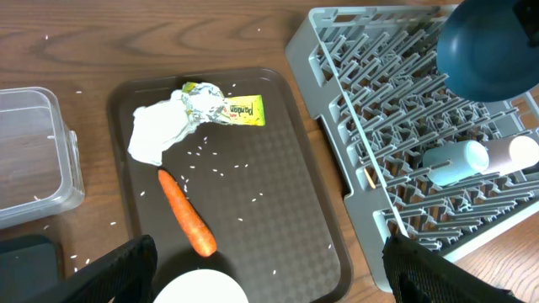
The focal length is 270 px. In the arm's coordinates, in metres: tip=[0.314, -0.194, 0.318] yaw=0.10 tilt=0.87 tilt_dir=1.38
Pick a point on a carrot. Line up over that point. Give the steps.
Carrot: at (197, 231)
Going straight down, the gripper lands at: (193, 254)
Gap right in the image ≈ 0.000 m
Gap up in the image ≈ 0.028 m
Image right, in the arm's axes = (cos(yaw), sin(yaw)) = (cos(0.10), sin(0.10)) = (0.995, 0.100)
Image up, in the arm's axes = (-sin(yaw), cos(yaw)) = (-0.100, 0.995)
Move = gap right × image right + gap up × image up = 0.000 × (0.995, 0.100) + 0.028 × (-0.100, 0.995) = (-0.003, 0.028) m
Goal = tip + move = (0.314, -0.194) + (-0.003, 0.028) = (0.311, -0.166) m
Length of the move = √((-0.003)² + 0.028²) = 0.028 m
Lined up before moving (within 0.02 m)? 0.028 ≥ 0.02, so no
